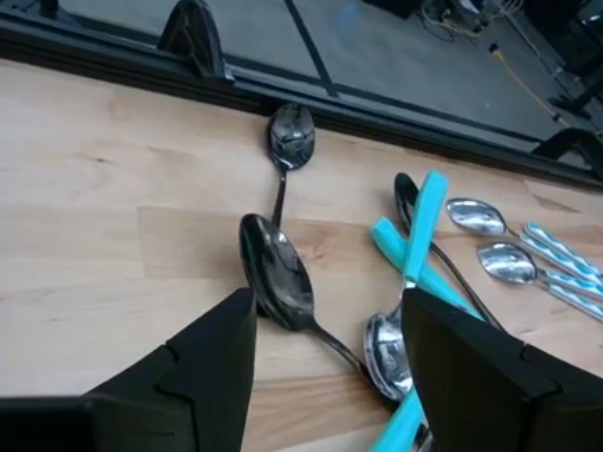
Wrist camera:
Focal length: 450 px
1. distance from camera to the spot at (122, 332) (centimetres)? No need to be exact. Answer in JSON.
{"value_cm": 19}
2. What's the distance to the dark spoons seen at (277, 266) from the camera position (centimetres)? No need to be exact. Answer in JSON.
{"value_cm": 23}
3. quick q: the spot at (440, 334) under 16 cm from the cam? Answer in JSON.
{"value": true}
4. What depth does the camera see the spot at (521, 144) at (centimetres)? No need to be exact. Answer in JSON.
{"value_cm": 318}
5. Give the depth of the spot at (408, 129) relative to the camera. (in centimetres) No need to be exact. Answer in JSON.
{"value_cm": 42}
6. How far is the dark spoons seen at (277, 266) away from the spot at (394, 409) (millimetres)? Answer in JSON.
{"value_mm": 102}
